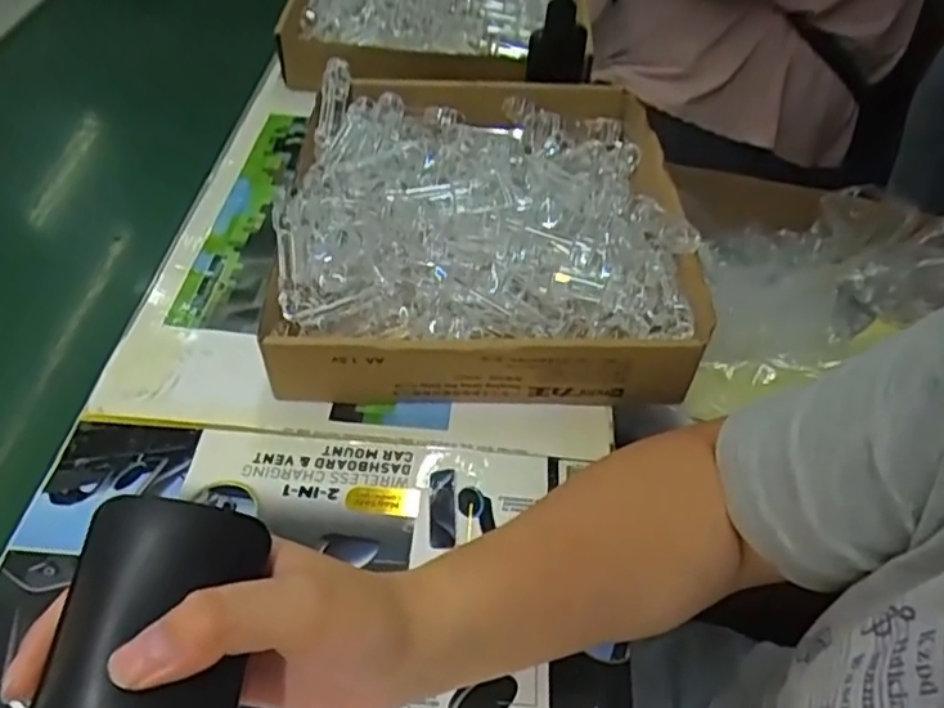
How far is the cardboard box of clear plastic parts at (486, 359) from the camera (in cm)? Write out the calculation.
Edges: (260, 313), (715, 313)
Physical size ≈ 34.8 cm
Size in pixels = 715 - 260 = 455 px
Focal length ≈ 740 px
Distance = focal length · physical size / size in pixels = 740 · 34.8 / 455 = 56.6 cm
